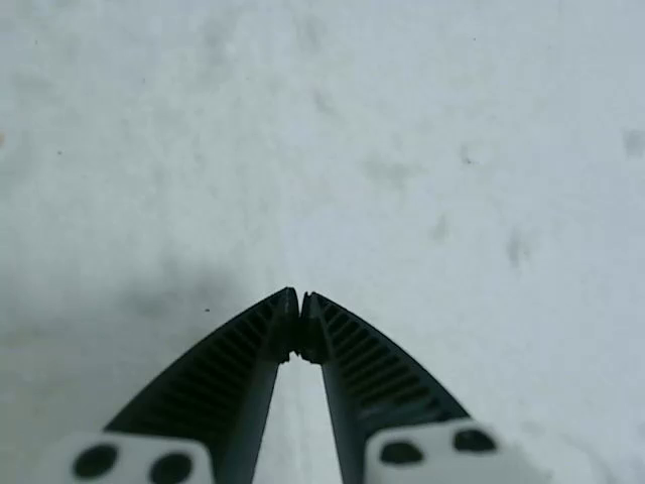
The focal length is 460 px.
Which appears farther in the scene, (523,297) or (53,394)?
(523,297)

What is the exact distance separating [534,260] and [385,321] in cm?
6.3

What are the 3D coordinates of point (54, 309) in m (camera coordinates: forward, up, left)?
(0.117, -0.019, 0.066)

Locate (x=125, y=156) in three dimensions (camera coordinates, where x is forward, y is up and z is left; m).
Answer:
(0.127, 0.022, 0.053)

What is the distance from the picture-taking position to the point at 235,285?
0.131 metres

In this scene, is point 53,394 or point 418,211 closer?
point 53,394

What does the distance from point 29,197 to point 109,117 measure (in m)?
0.029

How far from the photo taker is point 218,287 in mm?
129

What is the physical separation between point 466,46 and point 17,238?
0.513 ft

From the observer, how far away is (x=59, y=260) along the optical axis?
11.8 centimetres

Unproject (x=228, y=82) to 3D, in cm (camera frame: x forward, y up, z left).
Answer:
(13.8, 4.6, 2.7)

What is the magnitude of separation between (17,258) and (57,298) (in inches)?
0.55

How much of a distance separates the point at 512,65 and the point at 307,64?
0.082 metres

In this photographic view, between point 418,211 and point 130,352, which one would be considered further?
point 418,211

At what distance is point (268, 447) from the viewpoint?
5.05 inches

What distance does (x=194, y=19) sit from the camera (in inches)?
5.41

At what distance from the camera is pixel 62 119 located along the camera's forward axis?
123 millimetres

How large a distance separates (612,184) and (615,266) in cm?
3.3

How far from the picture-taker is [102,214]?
0.403ft

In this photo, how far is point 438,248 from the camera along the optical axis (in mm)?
153

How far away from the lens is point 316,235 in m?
0.141
